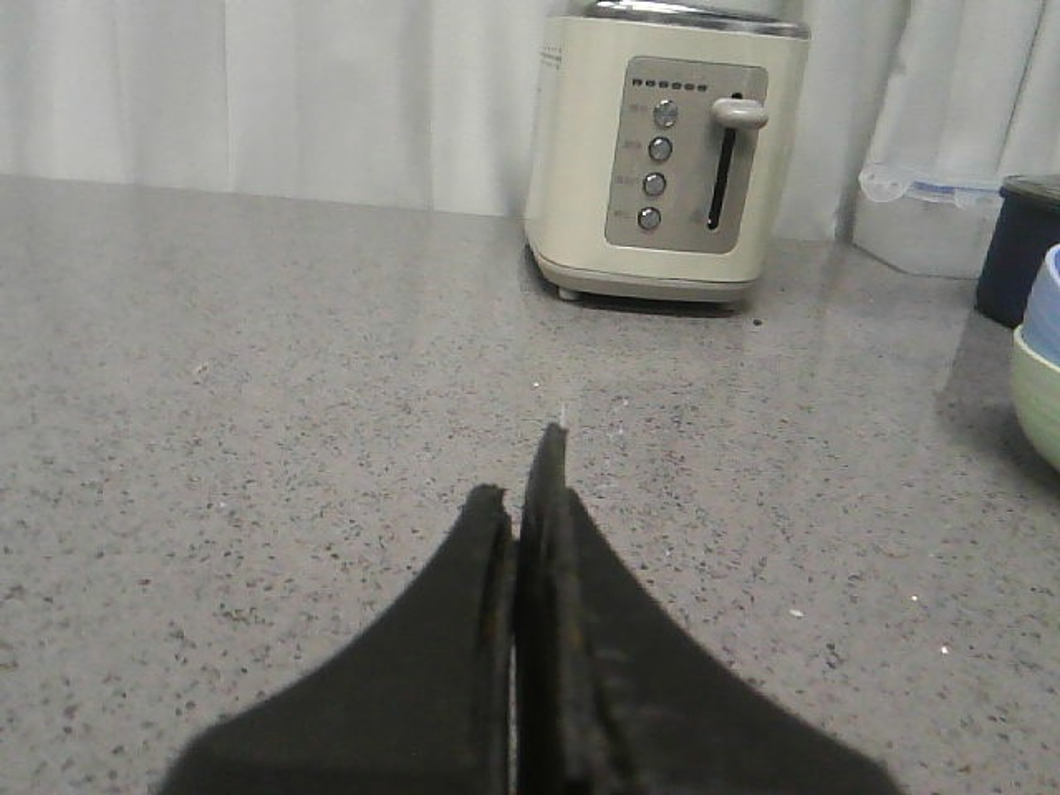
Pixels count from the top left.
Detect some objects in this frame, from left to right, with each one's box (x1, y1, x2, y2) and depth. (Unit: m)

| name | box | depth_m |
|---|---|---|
| cream toaster | [525, 0, 808, 301] | 0.473 |
| dark blue container | [976, 176, 1060, 328] | 0.549 |

